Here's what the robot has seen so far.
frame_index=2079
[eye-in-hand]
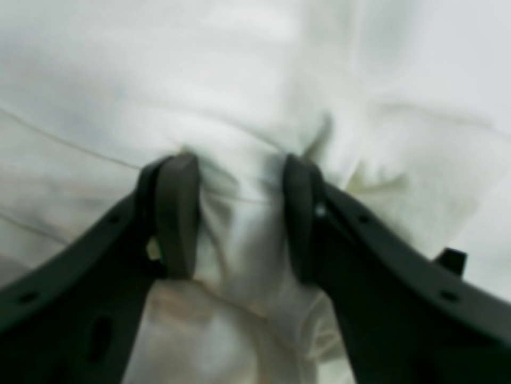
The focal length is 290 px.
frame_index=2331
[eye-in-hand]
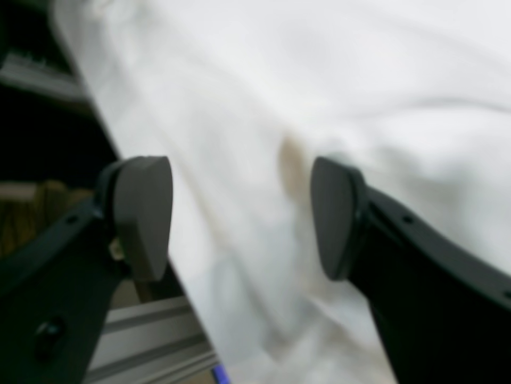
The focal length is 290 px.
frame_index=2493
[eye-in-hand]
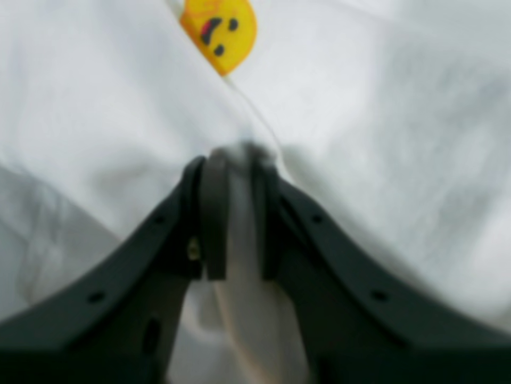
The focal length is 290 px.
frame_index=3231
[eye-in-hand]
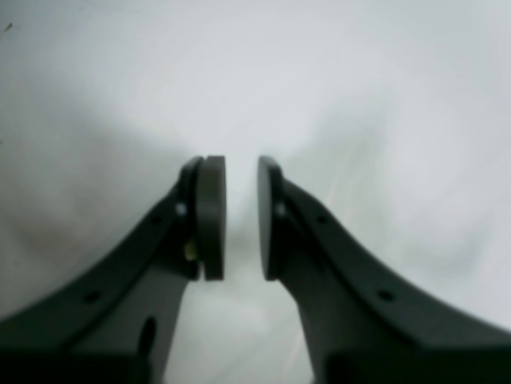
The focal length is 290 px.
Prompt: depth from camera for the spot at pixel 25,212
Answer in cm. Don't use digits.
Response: twenty-one centimetres

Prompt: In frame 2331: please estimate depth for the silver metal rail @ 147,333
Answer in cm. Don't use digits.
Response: twenty-four centimetres

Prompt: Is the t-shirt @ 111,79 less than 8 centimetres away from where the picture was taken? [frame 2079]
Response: no

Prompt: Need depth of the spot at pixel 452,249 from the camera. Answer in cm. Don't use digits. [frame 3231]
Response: eighteen centimetres

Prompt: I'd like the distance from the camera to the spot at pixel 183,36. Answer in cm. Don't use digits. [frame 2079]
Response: thirteen centimetres

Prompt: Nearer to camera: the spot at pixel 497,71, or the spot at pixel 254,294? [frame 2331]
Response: the spot at pixel 497,71

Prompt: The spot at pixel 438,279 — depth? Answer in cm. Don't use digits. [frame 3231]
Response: eighteen centimetres

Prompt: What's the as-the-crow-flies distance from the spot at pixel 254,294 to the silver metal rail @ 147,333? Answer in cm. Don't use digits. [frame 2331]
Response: twelve centimetres

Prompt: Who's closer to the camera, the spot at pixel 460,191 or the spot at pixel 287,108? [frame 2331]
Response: the spot at pixel 460,191

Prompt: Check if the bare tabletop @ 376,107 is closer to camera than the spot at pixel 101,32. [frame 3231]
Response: yes

